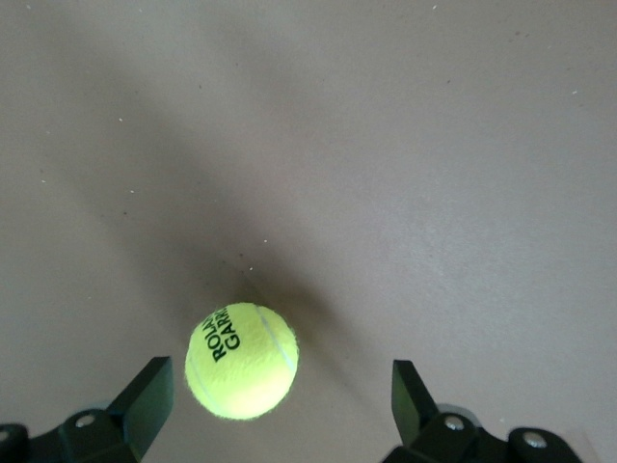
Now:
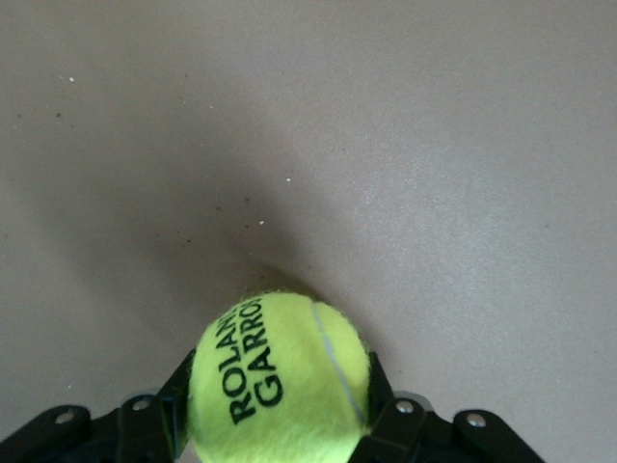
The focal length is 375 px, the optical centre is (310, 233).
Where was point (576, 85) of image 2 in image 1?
[438, 166]
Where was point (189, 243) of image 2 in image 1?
[207, 285]
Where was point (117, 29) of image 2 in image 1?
[156, 159]
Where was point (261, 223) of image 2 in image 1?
[251, 268]
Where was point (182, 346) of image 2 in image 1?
hidden
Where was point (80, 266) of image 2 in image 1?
[142, 304]
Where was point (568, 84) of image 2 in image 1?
[432, 166]
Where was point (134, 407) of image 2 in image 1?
on the gripper
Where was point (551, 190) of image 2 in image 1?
[430, 232]
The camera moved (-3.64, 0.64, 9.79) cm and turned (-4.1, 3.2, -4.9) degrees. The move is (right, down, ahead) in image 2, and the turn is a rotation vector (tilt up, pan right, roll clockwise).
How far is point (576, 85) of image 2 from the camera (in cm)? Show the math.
Same point in image 1: (438, 166)
Lens distortion: small
Corrected for the turn = (438, 166) rotated by (4.1, -3.2, 4.9) degrees = (423, 150)
Parallax in x = 423 − 576 = -153 px
Pixels from centre = 423 − 310 = 113 px
Depth = (focal length × move right − pixels from centre × move ahead) / parallax = (375 × (-3.64) − 113 × 9.79) / (-153) = (-1365 − 1106.27) / (-153) = -2471.27 / (-153) = 16.2 cm
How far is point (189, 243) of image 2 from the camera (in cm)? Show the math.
Same point in image 1: (207, 285)
Lens distortion: small
Corrected for the turn = (207, 285) rotated by (4.1, -3.2, 4.9) degrees = (182, 249)
Parallax in x = 182 − 189 = -7 px, too small to triangulate
Depth by eye ≈ 16.4 cm
